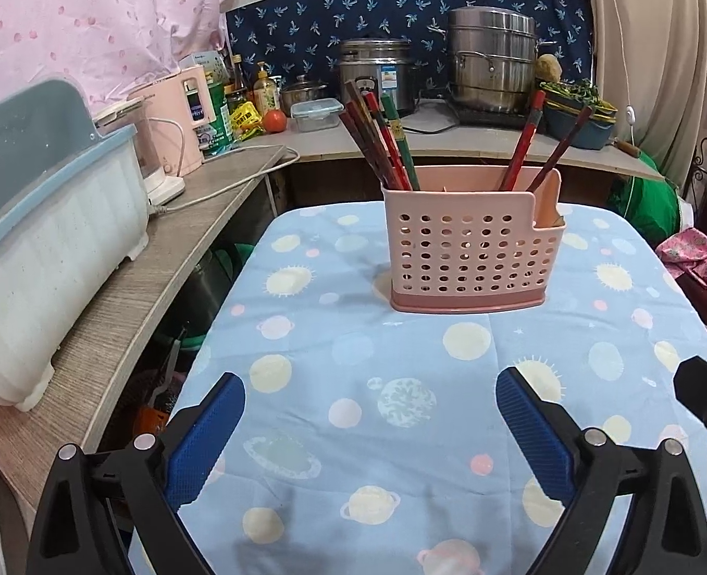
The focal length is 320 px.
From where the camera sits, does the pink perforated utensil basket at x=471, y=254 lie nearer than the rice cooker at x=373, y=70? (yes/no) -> Yes.
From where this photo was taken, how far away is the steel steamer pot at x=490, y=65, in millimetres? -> Around 649 mm.
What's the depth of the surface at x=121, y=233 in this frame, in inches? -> 13.2 in or so.
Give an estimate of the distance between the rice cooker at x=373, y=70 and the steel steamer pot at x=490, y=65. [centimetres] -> Just about 33.6 cm.
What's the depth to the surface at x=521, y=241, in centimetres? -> Approximately 27.8 cm.
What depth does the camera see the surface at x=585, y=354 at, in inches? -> That's 10.5 in.
